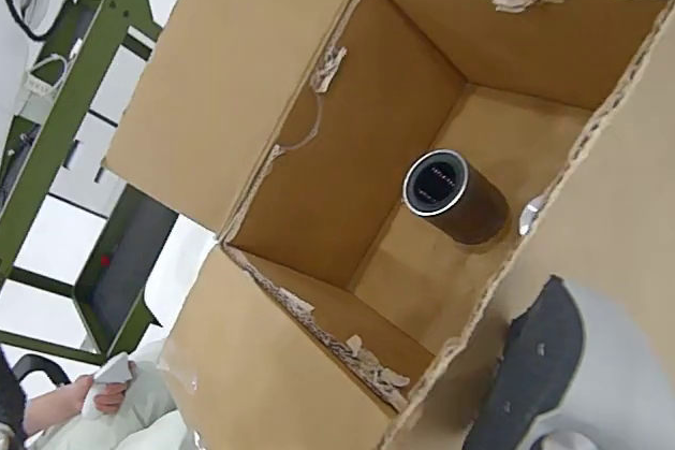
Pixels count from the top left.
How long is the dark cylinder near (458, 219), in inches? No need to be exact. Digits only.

3

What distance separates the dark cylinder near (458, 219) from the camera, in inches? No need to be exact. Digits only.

15

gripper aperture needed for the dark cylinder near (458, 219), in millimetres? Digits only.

47

